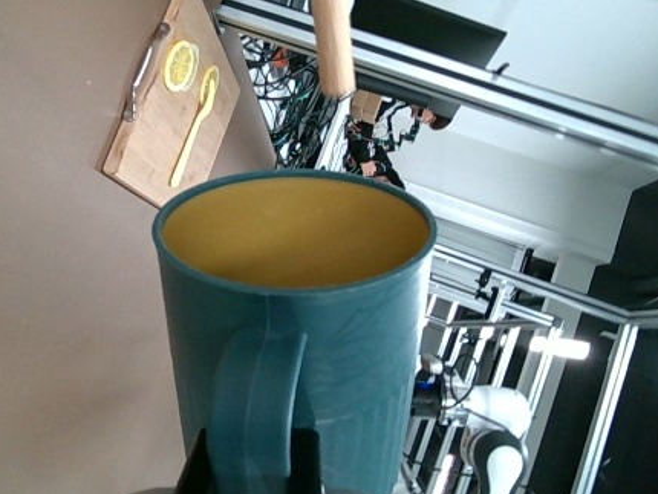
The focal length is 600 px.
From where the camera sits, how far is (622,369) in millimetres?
1749

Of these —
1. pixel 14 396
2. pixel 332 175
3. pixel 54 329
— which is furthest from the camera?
pixel 54 329

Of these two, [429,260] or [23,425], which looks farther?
[23,425]

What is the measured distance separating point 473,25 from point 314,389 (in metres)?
1.159

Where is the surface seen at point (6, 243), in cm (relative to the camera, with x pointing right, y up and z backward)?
(-28.2, 0.3, -50.0)

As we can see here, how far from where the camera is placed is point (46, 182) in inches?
20.89

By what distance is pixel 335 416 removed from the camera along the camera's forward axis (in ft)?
0.485

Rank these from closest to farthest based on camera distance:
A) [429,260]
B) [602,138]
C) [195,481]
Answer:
[195,481]
[429,260]
[602,138]

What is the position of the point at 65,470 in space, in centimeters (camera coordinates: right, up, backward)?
(-37.7, -31.9, -82.5)

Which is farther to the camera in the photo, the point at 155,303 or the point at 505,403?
the point at 505,403

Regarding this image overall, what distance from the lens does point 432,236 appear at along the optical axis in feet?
0.522

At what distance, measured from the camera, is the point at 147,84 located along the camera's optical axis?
2.089ft

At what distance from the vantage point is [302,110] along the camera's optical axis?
1487 millimetres

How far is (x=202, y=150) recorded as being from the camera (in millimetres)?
881

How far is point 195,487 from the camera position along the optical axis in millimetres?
128

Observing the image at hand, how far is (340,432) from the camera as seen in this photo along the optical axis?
0.150 meters

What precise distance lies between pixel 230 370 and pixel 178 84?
62.4 centimetres

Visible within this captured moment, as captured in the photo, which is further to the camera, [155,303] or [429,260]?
[155,303]

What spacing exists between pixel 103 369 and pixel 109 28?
49.9cm

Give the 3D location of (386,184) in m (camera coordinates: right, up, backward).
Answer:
(0.018, 0.020, -0.188)

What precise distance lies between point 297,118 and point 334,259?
1344 mm

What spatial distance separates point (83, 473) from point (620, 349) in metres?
1.492

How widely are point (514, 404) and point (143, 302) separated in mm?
735
